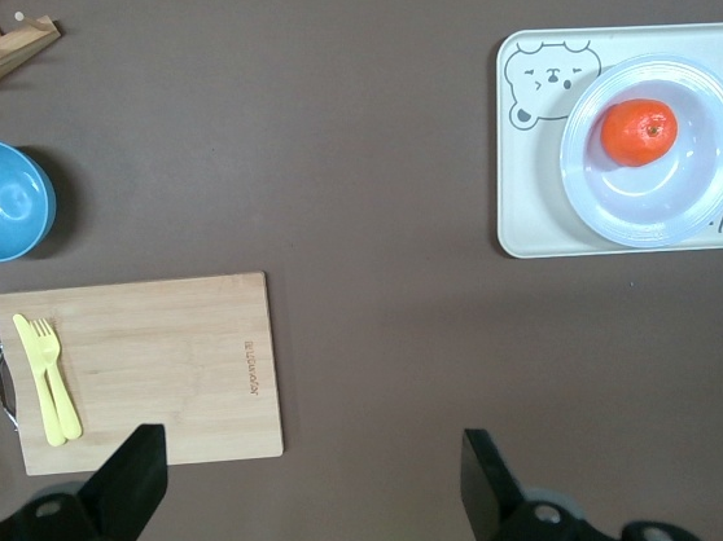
Input: Suppose you trimmed away the left half of the picture. Would most of the orange at (640, 128) remain?
Output: Yes.
Input: If this photo were printed mirror-reversed across a two-page spread, which page would the plate at (657, 203) be on, right or left?
Output: Left.
Input: Which would less easily pass through a narrow gap, the orange at (640, 128) or the plate at (657, 203)?
Output: The plate.
Input: Is a rightward sweep from the image centre the one that risks meeting the orange at (640, 128)?
Output: Yes.
